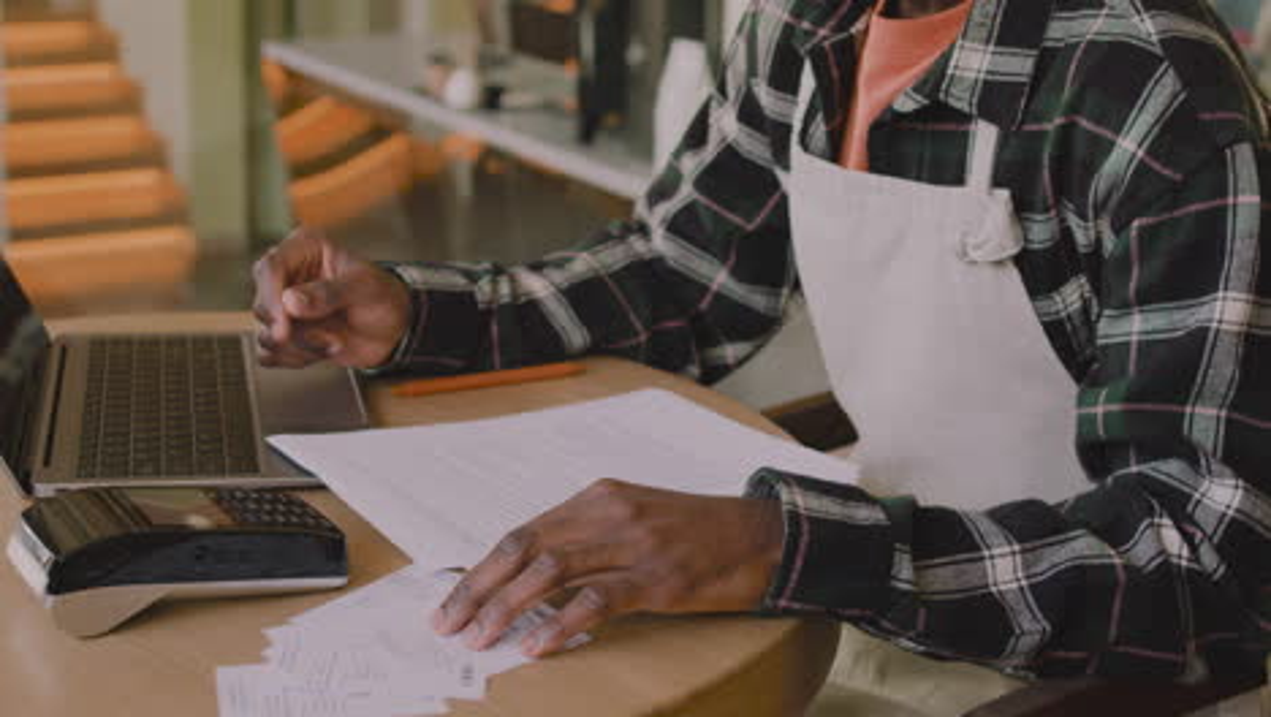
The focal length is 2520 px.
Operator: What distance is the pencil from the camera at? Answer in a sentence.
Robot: The pencil has a depth from the camera of 5.2 ft.
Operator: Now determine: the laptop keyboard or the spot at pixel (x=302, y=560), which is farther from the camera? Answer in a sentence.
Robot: Between the laptop keyboard and the spot at pixel (x=302, y=560), the one lying at greater depth is the laptop keyboard.
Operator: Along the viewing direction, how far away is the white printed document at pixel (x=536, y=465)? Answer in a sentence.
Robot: Relative to the camera, the white printed document at pixel (x=536, y=465) sits at a depth of 4.7 ft.
